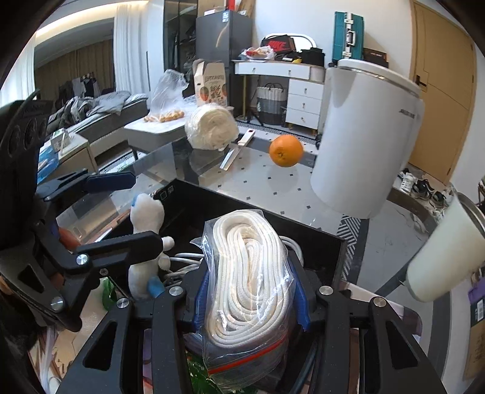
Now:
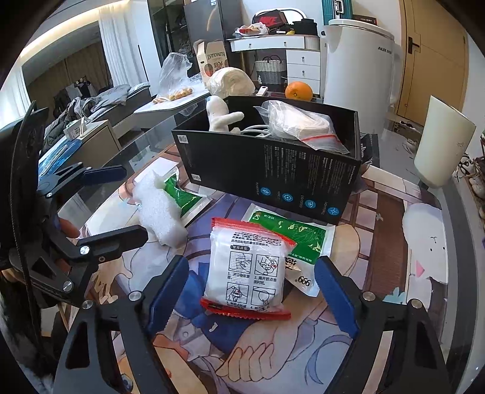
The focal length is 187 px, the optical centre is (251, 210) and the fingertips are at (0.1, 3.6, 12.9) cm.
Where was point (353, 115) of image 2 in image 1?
[340, 244]
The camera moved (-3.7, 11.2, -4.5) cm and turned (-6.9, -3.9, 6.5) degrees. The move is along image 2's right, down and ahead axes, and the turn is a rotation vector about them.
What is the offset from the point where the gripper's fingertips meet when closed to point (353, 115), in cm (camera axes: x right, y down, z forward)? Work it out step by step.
Same point in image 1: (340, 244)
Lens distortion: too large to triangulate
Depth by eye ~ 17.1 cm
Right of the camera ~ 11.7 cm
Down from the camera ~ -10.8 cm
Offset = (right, down, depth) - fingertips = (11.7, -10.8, 17.1) - (0.1, 3.6, 12.9) = (11.6, -14.4, 4.2) cm
Between the fingers? no
